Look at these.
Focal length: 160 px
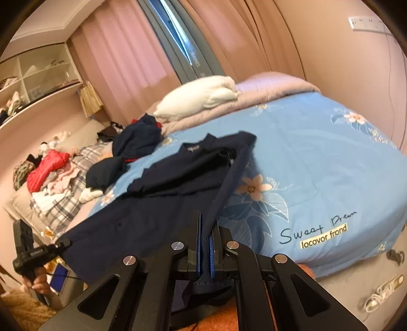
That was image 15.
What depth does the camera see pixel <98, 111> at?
About 1545 millimetres

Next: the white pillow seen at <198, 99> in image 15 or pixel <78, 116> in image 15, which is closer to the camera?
The white pillow seen at <198, 99> in image 15

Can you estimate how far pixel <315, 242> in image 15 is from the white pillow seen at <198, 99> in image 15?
About 880 millimetres

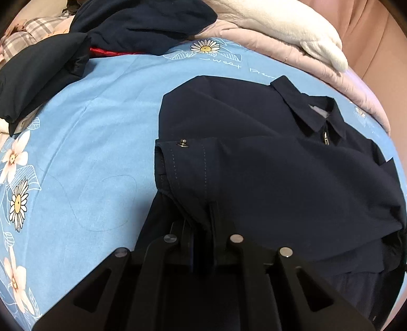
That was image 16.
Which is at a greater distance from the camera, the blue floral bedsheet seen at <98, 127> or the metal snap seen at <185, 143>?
The blue floral bedsheet

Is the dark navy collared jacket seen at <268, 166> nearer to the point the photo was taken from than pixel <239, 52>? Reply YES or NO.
YES

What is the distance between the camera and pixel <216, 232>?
About 83 millimetres

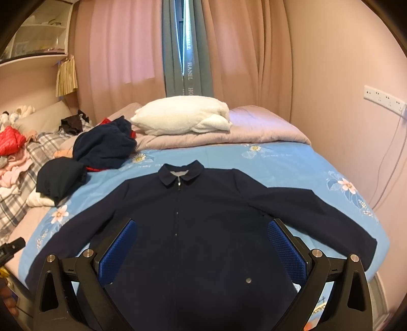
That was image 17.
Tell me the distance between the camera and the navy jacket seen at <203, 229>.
About 372 millimetres

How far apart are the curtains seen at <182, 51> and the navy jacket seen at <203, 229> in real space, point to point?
About 1449 millimetres

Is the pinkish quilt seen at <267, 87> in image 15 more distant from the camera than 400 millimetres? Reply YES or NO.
YES

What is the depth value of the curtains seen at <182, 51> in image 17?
About 1081 millimetres

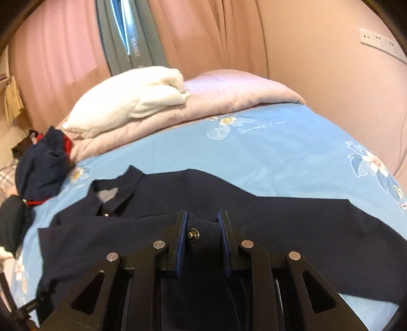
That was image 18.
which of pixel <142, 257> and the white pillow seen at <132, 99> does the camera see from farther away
The white pillow seen at <132, 99>

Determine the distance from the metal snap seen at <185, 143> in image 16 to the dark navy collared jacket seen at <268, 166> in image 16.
About 73 millimetres

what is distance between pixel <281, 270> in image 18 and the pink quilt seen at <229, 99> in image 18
About 586 millimetres

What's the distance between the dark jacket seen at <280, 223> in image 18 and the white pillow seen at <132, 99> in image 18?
About 547 millimetres

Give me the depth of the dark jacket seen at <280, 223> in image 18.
About 189 millimetres

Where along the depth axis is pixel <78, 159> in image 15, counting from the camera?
About 979 millimetres

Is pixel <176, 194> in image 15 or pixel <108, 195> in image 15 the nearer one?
Pixel <176, 194> in image 15

